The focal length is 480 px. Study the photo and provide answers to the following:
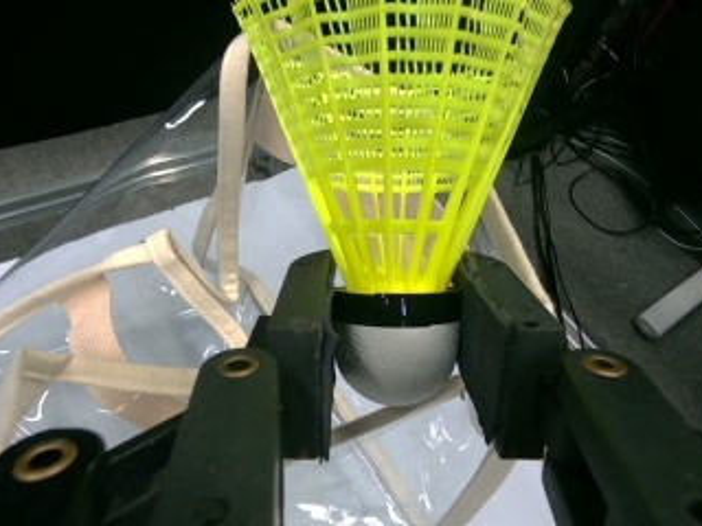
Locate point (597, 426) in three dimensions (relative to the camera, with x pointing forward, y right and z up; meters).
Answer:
(0.057, 0.030, -0.020)

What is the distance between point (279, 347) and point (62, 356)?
0.484 ft

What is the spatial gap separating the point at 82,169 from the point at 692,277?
1.670 m

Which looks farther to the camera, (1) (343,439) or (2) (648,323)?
(2) (648,323)

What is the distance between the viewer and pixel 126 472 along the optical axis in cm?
6.1

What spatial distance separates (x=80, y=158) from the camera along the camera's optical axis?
1.237m

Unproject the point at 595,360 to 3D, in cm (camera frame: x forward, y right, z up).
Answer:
(7.0, 3.6, -1.4)

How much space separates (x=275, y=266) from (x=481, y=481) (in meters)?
0.222

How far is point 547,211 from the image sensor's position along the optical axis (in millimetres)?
1409

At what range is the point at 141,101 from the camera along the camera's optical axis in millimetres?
740

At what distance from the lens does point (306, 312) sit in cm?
7.9

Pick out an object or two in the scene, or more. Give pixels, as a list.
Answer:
- yellow shuttlecock (395, 143)

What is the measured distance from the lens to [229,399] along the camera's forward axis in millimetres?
61

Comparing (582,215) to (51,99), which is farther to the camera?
(582,215)

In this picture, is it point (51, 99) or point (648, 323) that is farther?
point (648, 323)

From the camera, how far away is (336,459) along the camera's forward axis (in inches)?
11.34

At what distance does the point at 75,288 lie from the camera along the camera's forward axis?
0.217 m
